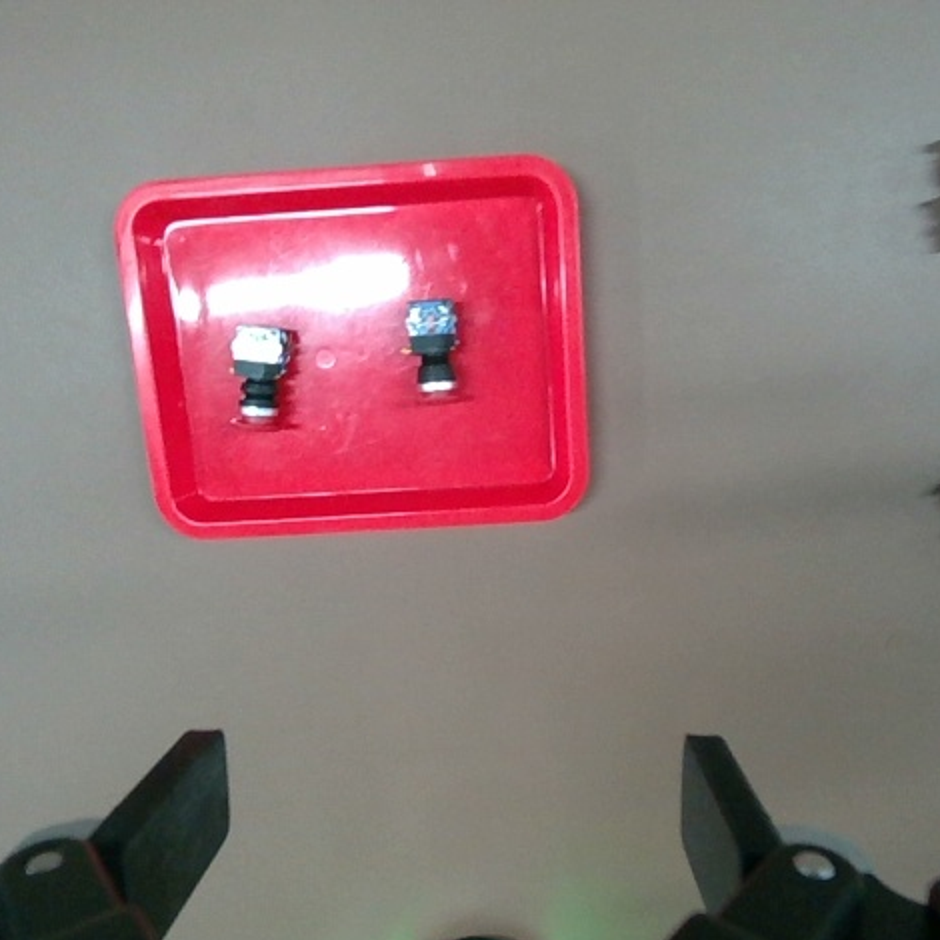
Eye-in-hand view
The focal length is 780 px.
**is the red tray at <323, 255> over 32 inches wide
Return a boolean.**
false

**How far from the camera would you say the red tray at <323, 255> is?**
around 581 millimetres

